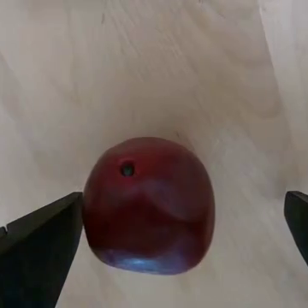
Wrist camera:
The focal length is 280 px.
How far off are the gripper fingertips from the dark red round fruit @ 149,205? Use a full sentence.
The dark red round fruit @ 149,205 sits 0.035 m from the gripper's fingertips.
